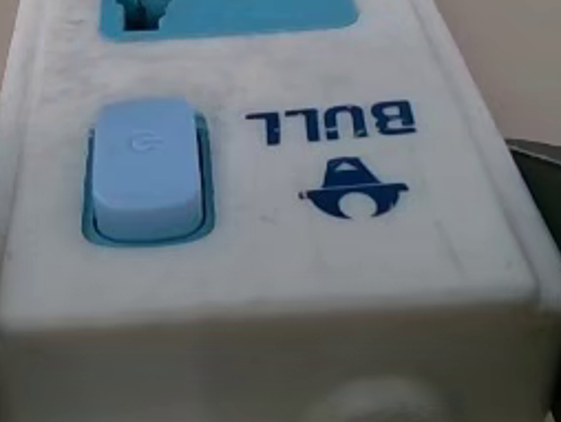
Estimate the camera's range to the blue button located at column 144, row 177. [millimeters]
81 mm.
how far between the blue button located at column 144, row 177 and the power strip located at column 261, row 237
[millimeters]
12 mm.
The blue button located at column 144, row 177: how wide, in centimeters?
1.0 cm.
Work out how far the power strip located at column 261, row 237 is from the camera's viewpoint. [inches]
3.1 in.
